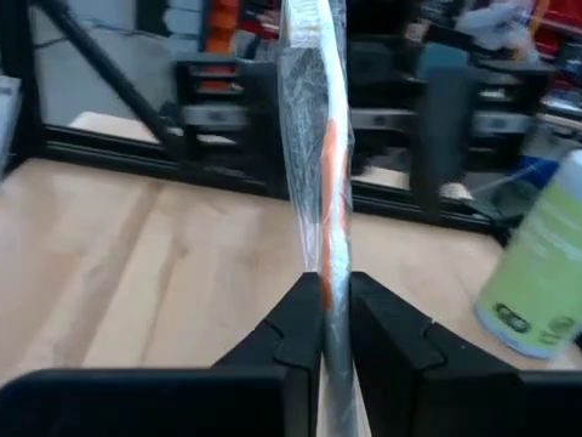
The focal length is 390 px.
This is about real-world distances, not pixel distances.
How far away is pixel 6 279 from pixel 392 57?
38.9 cm

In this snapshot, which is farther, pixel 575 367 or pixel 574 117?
pixel 574 117

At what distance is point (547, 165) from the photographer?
3.080 metres

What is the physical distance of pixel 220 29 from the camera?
2.323m

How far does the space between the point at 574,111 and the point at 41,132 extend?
2.557 metres

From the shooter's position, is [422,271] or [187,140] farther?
[422,271]

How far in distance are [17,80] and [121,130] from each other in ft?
0.560

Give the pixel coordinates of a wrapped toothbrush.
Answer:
[320,182]

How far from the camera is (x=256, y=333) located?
0.069m

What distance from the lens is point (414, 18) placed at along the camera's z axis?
7.66 inches

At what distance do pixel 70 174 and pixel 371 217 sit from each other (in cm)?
43.8

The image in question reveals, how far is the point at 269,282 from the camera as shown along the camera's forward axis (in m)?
0.446

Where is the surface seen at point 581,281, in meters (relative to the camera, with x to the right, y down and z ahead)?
(0.283, 0.061, 0.375)

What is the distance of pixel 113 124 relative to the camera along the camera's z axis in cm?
65.9

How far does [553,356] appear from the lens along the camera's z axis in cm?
43.5

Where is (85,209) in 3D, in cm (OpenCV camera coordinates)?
(-25.1, -1.1, 47.9)

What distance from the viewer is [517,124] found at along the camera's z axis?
19.5cm

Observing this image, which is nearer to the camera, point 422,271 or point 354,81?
point 354,81
